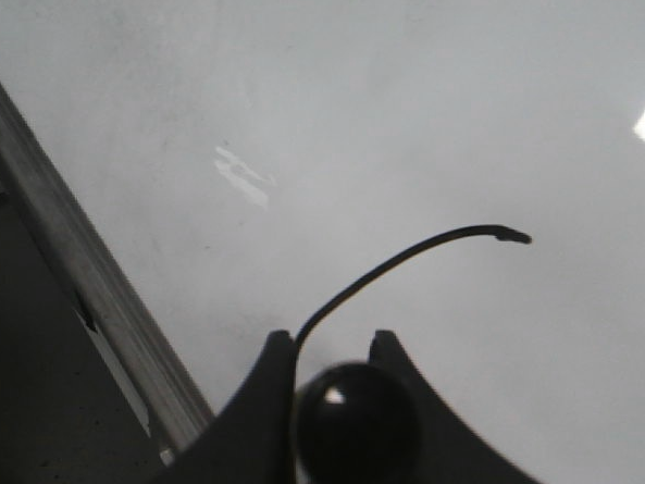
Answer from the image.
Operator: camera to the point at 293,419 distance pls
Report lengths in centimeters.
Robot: 9.2
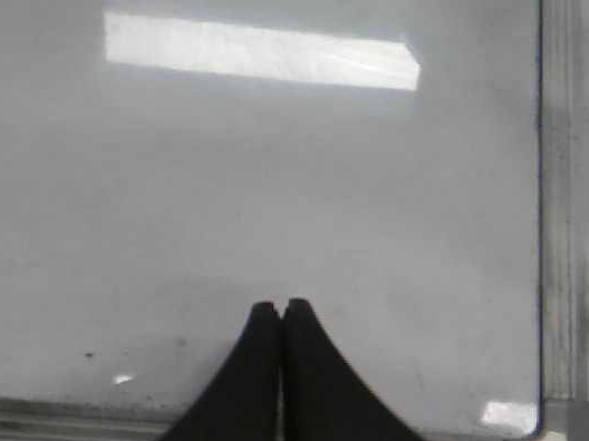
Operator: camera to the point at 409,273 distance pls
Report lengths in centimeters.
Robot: 17.4
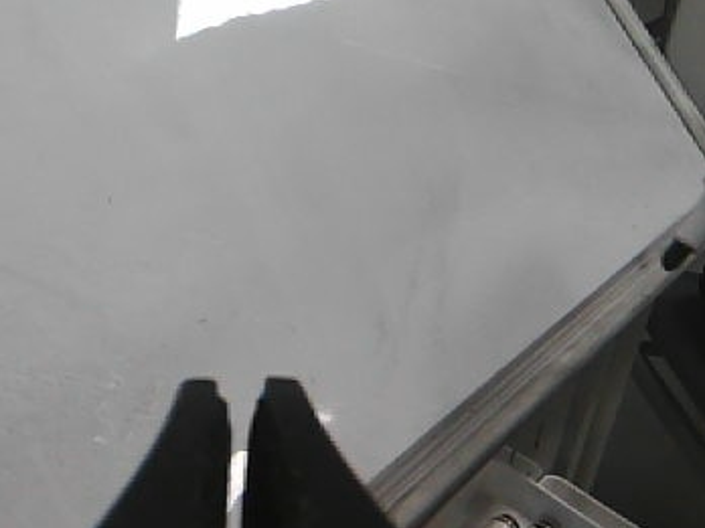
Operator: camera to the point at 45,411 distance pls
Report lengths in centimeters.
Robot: 26.5
